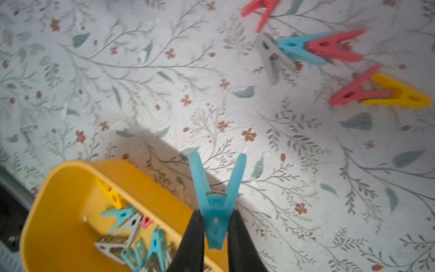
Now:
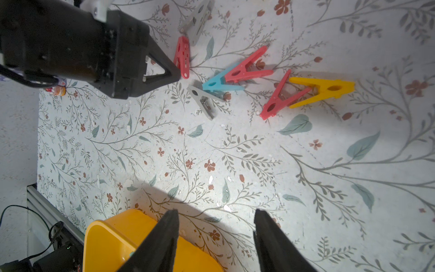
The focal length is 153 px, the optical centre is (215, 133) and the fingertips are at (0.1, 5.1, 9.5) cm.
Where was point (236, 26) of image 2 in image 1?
out of view
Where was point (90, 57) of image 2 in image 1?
out of view
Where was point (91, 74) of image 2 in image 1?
out of view
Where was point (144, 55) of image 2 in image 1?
out of view
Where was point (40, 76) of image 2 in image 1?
out of view
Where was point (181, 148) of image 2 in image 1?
[218, 105]
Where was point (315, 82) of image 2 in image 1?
[399, 86]
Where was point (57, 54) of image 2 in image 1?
out of view
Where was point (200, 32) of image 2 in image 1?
out of view
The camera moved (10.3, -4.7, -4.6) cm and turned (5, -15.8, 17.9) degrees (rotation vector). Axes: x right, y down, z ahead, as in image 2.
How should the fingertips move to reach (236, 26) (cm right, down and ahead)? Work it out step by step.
In image 1: out of view, so can't triangulate
Depth by eye ≈ 19.3 cm
Right of the camera ≈ 2.6 cm
Down from the camera ≈ -12.6 cm
From the fingertips = (right, down, depth) - fingertips = (2.6, -12.6, 19.3) - (0.1, 5.1, 9.5) = (2.5, -17.7, 9.8) cm
Is that point where the fingertips would close? no
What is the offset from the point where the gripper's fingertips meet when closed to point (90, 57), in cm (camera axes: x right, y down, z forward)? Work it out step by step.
In image 1: out of view, so can't triangulate
Depth by eye ≈ 13.0 cm
Right of the camera ≈ -10.6 cm
Down from the camera ≈ -6.1 cm
From the fingertips = (right, down, depth) - fingertips = (-10.6, -6.1, 13.0) - (0.1, 5.1, 9.5) = (-10.7, -11.2, 3.5) cm
Is that point where the fingertips would close? no
